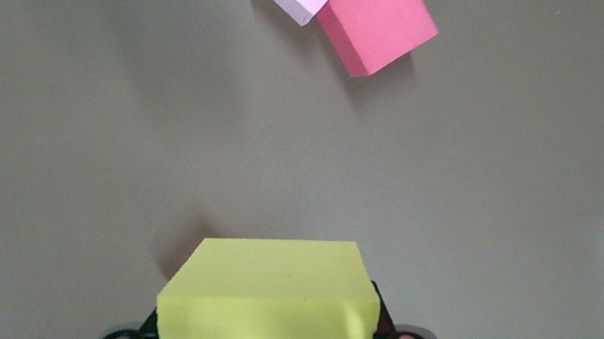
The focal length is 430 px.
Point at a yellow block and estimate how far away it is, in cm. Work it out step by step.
Location: (268, 320)
Opposite edges: (158, 328), (375, 328)
Apparent span = 375 - 158 = 217 px
Physical span: about 5.9 cm
Distance = focal length * physical span / apparent span = 430 * 5.9 / 217 = 11.7 cm
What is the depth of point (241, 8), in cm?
34.2
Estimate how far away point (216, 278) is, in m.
0.127
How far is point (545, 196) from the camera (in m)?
0.402
